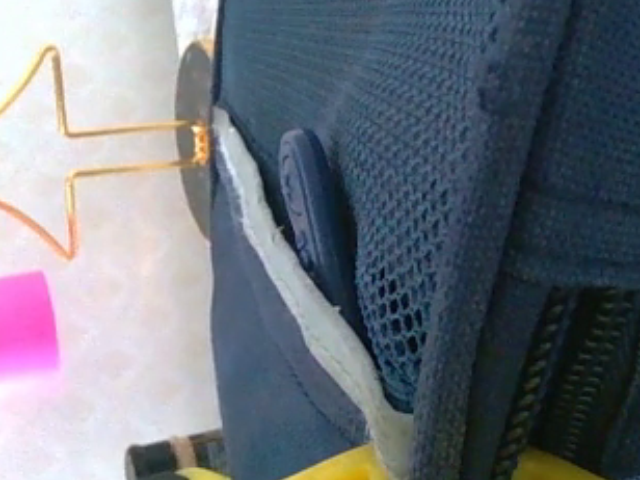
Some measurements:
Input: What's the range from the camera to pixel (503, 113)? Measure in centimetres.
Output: The camera is 6.8 cm from pixel (503, 113).
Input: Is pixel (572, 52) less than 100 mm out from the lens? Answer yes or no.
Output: Yes
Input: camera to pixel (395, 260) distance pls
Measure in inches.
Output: I'd estimate 3.4 in.
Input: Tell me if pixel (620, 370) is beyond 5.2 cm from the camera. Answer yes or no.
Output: Yes
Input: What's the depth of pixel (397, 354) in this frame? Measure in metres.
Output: Looks like 0.085 m.
